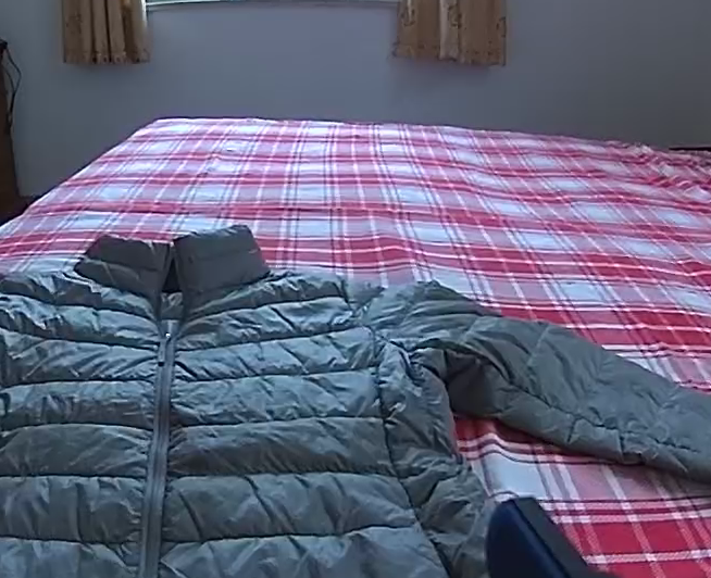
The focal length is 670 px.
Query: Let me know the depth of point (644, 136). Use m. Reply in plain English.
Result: 2.25 meters.
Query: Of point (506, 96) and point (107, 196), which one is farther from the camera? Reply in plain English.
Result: It would be point (506, 96).
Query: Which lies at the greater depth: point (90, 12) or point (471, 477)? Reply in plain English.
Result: That's point (90, 12).
